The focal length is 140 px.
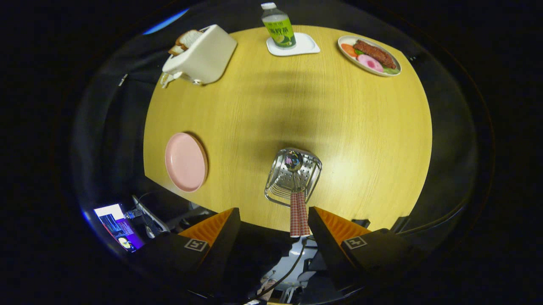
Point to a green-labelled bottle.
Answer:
[278,25]

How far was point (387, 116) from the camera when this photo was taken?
228 millimetres

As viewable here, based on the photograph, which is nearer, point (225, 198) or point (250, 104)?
point (250, 104)

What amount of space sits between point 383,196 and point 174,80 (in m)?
0.880

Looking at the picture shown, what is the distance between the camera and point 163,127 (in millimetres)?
422

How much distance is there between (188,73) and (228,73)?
0.420ft

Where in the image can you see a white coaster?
[305, 46]

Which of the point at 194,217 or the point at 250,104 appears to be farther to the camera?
the point at 194,217

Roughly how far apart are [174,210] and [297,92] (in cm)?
165.9

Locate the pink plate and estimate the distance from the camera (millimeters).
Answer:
(185,162), 392 millimeters

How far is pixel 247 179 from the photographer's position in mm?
344

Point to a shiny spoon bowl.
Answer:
[293,161]

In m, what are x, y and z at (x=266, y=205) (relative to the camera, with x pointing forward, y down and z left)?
(0.339, 0.141, 0.023)

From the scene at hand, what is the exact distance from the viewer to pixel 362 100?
9.58 inches

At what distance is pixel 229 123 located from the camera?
0.341 meters

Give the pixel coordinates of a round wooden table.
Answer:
[360, 140]

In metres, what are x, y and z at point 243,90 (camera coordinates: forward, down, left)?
(0.322, -0.208, 0.083)

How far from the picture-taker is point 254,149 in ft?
1.083

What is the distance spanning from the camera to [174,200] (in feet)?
3.809

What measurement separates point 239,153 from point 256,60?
31.4 cm

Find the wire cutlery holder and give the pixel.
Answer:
[278, 180]

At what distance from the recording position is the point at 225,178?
1.190 feet

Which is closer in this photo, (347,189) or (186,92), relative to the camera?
(347,189)
